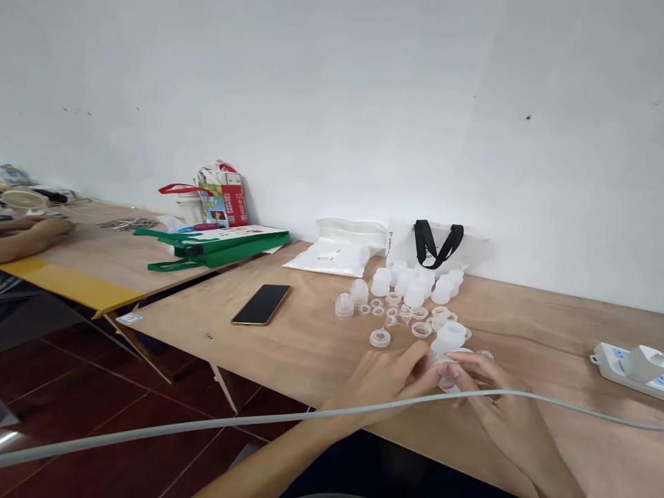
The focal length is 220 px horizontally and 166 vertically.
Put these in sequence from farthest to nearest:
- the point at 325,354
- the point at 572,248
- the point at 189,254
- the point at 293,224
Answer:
the point at 293,224 → the point at 189,254 → the point at 572,248 → the point at 325,354

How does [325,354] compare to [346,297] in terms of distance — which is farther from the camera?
[346,297]

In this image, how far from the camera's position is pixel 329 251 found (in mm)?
794

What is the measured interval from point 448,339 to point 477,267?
18.87 inches

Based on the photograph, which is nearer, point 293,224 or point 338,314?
point 338,314

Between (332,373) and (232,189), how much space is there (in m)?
0.90

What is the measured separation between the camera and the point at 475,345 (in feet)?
1.35

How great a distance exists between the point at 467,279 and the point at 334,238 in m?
0.54

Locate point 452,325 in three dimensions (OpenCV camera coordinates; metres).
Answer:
(0.219, 0.184, 0.364)

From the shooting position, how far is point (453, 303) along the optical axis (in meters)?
0.57

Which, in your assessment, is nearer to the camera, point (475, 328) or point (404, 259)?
point (475, 328)

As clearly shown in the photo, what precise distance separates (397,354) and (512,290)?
0.62 metres

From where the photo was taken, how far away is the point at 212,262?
0.77 metres

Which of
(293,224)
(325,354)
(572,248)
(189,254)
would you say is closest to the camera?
(325,354)

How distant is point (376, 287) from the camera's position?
59.8 cm

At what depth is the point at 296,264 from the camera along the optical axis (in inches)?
30.28

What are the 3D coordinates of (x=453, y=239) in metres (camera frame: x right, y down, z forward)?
(0.319, -0.034, 0.528)

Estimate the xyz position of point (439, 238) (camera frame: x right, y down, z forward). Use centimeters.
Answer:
(29.4, -4.0, 55.8)

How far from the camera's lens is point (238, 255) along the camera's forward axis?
826mm

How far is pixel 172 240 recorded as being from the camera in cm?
76.7

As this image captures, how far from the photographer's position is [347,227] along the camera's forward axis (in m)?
0.84

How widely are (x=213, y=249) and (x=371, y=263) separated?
500mm

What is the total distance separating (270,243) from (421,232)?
0.60 m
